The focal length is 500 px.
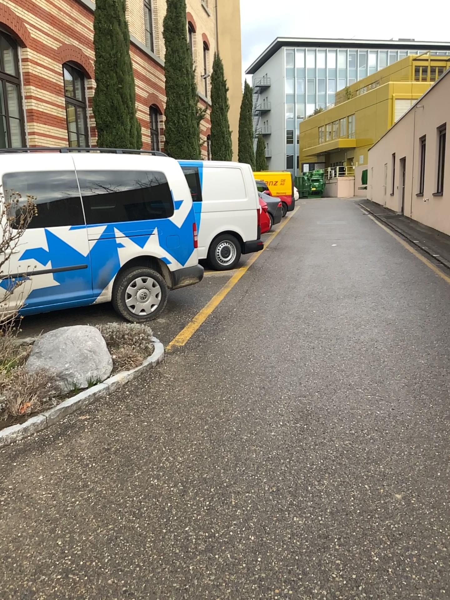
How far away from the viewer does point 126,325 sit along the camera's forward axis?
185 inches

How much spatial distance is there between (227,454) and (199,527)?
635mm

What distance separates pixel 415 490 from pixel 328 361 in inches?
71.2

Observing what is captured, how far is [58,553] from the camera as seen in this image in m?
2.12

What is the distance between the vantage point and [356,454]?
2.85m

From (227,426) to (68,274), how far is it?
260 cm

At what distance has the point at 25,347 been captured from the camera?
12.3 feet

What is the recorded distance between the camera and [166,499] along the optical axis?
247 cm

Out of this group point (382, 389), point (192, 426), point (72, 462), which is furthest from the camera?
point (382, 389)

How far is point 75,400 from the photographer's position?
350 cm

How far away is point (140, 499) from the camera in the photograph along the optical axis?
248cm

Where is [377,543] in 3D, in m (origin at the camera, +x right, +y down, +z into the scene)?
(0.67, 1.09, 2.17)

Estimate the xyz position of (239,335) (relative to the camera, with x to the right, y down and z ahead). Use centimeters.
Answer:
(15, 42, 496)

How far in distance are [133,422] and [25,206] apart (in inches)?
68.0

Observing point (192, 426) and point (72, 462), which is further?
point (192, 426)

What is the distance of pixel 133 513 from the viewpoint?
2373 mm

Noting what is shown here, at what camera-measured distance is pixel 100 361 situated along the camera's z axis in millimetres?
3730

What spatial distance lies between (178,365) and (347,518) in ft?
7.17

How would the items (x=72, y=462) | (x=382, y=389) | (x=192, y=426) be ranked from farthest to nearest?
1. (x=382, y=389)
2. (x=192, y=426)
3. (x=72, y=462)

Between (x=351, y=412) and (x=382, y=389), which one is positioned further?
(x=382, y=389)

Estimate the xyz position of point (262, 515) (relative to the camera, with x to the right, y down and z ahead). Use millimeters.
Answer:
(182, 1049, 2354)

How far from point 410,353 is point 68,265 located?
332cm

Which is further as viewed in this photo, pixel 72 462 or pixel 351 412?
pixel 351 412
